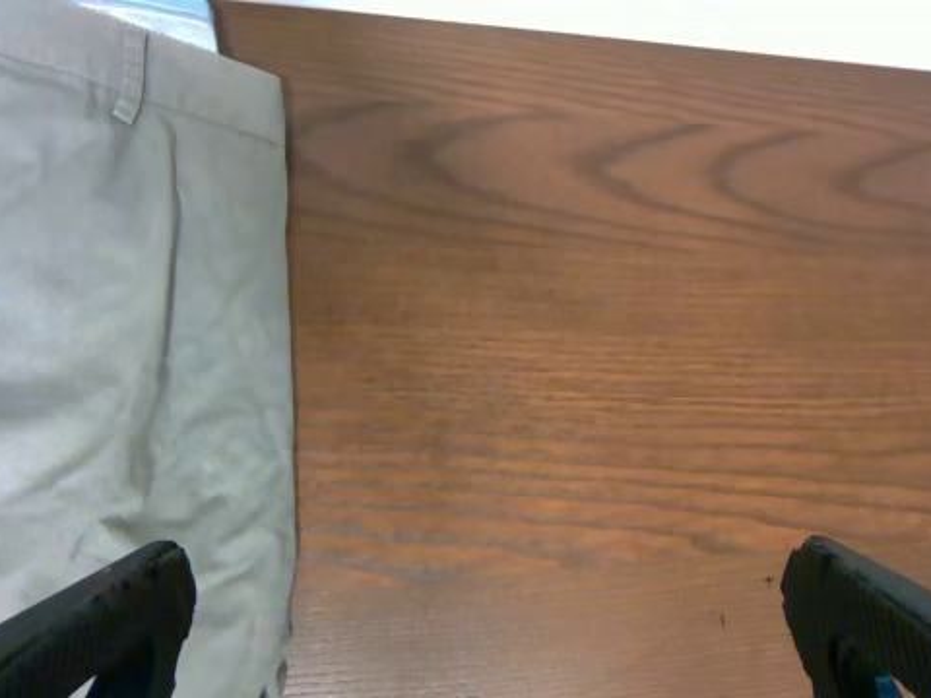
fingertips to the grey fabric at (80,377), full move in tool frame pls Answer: left 188 millimeters; down 64 millimeters; forward 179 millimeters
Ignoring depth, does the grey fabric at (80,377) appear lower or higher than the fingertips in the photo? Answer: higher
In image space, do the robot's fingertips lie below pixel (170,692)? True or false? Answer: false
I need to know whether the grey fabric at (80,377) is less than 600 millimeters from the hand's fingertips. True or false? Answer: true
